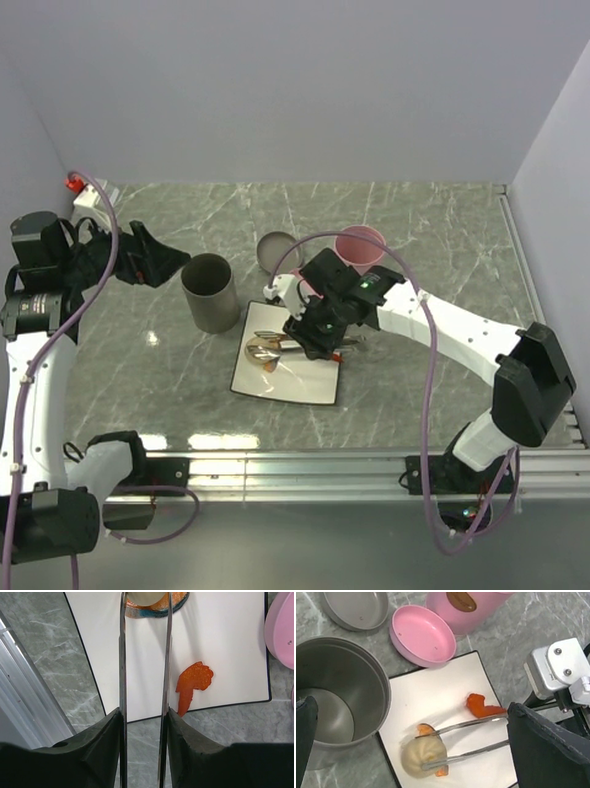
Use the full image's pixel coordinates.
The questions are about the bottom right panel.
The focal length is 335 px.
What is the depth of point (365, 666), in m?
0.34
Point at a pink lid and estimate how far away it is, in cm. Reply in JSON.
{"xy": [423, 635], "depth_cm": 54.5}
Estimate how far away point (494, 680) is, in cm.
58.3
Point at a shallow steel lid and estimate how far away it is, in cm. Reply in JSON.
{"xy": [355, 595], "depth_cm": 52.2}
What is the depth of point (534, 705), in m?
0.39
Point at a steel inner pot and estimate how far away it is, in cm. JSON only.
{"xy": [332, 689], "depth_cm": 43.3}
